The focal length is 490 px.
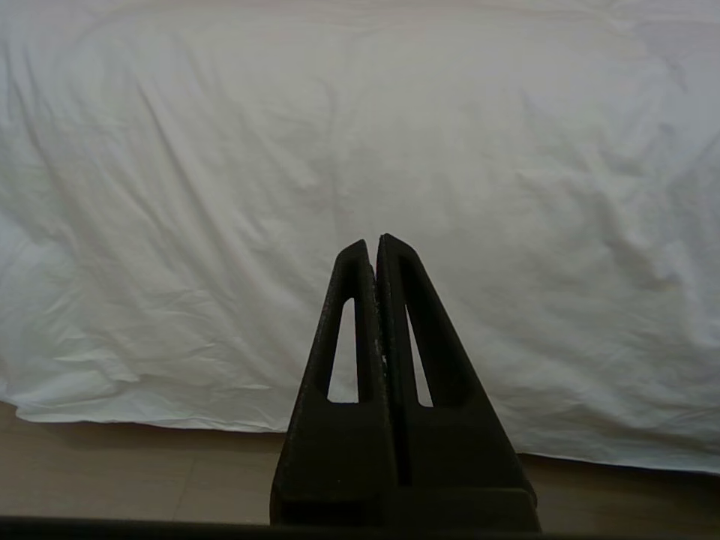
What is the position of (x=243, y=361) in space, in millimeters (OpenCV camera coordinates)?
(-130, 101, 541)

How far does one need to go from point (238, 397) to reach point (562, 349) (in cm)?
36.5

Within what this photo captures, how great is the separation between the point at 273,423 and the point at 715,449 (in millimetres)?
494

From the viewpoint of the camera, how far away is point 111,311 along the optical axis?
0.530 m

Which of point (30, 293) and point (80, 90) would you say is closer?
point (80, 90)

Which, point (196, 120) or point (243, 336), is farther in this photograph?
point (243, 336)

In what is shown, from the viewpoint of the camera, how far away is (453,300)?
1.618 ft

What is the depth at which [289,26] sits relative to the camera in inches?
20.18

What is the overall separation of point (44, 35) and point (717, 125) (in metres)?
0.656

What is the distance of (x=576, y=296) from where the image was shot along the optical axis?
0.486 metres

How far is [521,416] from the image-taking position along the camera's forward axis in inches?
21.76

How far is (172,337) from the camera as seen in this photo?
524 millimetres

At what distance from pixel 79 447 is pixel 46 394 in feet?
0.788

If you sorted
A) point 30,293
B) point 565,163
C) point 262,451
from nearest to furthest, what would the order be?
point 565,163 → point 30,293 → point 262,451

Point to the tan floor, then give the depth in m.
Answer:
[37,472], 0.727 m

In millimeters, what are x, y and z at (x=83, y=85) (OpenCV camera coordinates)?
(-276, -184, 475)

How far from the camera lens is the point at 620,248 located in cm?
46.6

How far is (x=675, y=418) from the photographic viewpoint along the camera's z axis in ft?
1.706
